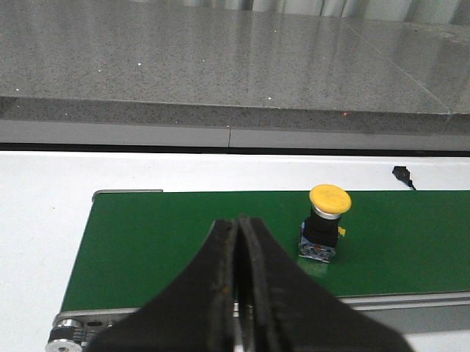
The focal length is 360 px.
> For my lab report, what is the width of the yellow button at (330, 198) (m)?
0.038
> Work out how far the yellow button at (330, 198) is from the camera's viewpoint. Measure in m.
0.340
